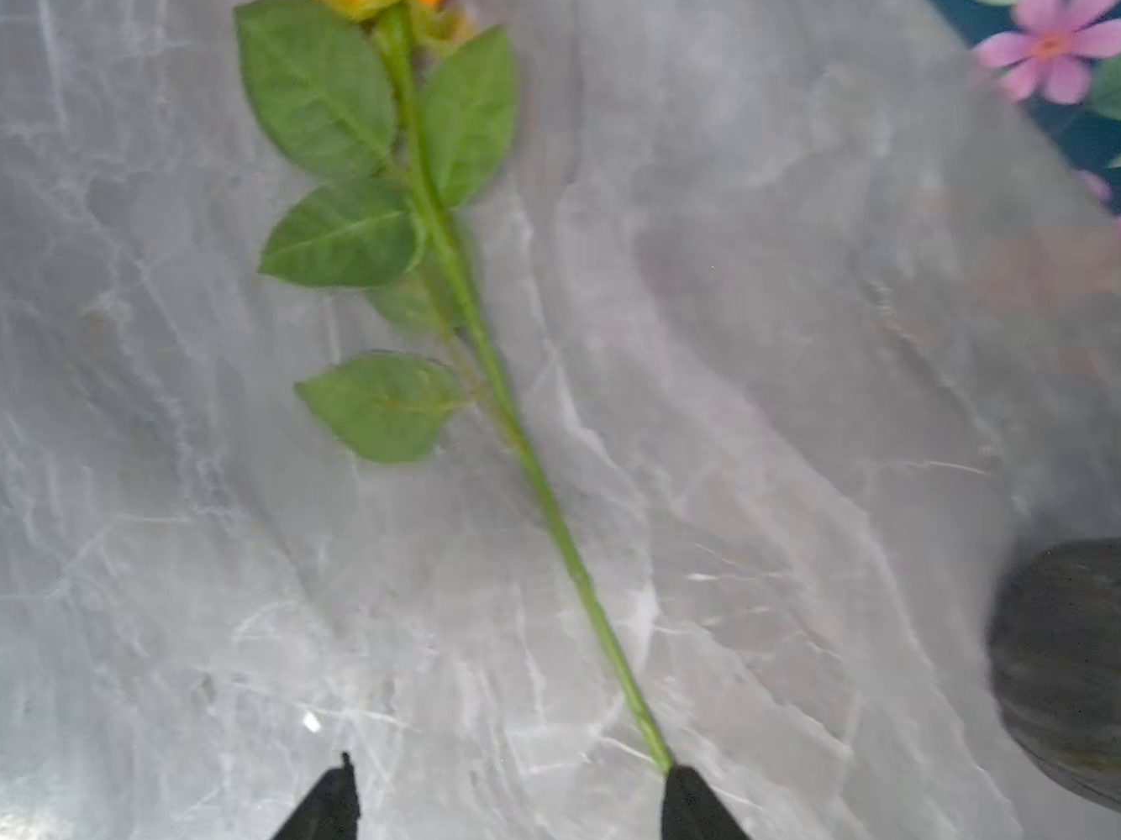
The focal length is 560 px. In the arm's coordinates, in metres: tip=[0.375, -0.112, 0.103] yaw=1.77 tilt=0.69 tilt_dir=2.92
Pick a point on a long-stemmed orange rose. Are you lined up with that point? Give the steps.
Long-stemmed orange rose: at (439, 233)
Going straight down, the gripper lands at: (431, 692)
Gap right in the picture ≈ -0.001 m
Gap up in the picture ≈ 0.140 m
Picture right, in the arm's axes = (cos(yaw), sin(yaw)) = (cos(1.77), sin(1.77)) = (-0.198, 0.980)
Picture up, in the arm's axes = (-sin(yaw), cos(yaw)) = (-0.980, -0.198)
Move = gap right · picture right + gap up · picture up = -0.001 · (-0.198, 0.980) + 0.140 · (-0.980, -0.198) = (-0.137, -0.029) m
Target = tip + move = (0.375, -0.112) + (-0.137, -0.029) = (0.238, -0.141) m
Distance to move = √((-0.137)² + (-0.029)²) = 0.140 m
Lined up (within 0.02 m)? 0.140 ≥ 0.02, so no
